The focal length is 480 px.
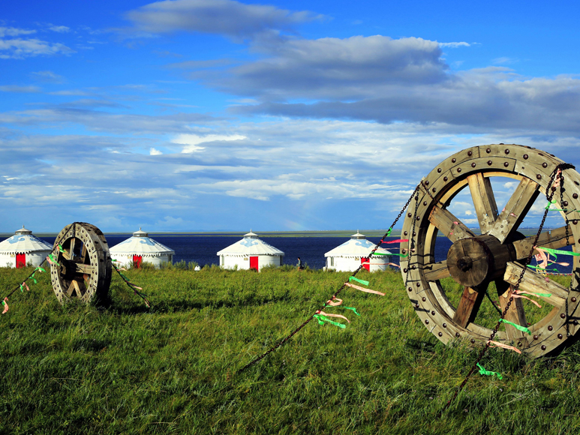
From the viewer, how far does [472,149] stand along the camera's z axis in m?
5.85

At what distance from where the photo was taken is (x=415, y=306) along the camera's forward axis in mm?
6453

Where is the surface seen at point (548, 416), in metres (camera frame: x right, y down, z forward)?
(2.31, 1.78, 4.26)

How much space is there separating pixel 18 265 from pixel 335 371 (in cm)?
3907

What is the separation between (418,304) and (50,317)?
6.26m

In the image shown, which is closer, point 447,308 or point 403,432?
point 403,432

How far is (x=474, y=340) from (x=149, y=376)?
12.4 ft

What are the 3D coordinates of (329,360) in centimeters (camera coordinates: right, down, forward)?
(48, 175, 587)

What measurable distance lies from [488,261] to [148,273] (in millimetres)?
15092

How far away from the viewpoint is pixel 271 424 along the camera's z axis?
416 cm

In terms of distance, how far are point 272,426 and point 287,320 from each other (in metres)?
4.18

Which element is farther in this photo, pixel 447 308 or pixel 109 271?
pixel 109 271

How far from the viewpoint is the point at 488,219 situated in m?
5.90

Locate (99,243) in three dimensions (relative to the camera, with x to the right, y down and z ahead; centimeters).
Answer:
(-392, 54, 998)

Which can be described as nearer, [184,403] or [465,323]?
[184,403]

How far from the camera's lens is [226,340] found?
6973mm

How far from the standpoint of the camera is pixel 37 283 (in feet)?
45.2

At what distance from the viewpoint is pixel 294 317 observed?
868 centimetres

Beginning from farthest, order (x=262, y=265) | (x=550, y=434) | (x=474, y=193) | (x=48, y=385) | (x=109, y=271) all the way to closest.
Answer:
(x=262, y=265)
(x=109, y=271)
(x=474, y=193)
(x=48, y=385)
(x=550, y=434)

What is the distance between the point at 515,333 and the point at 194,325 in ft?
15.9

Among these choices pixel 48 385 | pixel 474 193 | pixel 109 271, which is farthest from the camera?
pixel 109 271

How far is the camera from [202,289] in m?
12.9

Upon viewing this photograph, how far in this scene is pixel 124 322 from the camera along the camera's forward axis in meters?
8.38
